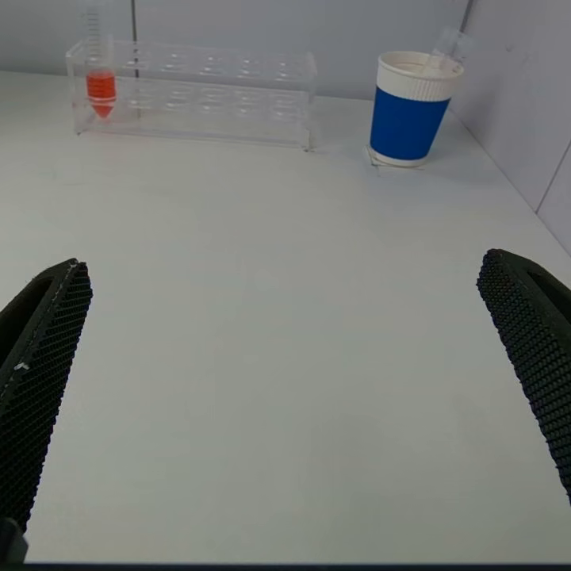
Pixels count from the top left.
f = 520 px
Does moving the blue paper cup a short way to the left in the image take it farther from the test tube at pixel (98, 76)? no
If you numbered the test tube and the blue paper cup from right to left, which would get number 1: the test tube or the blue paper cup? the blue paper cup
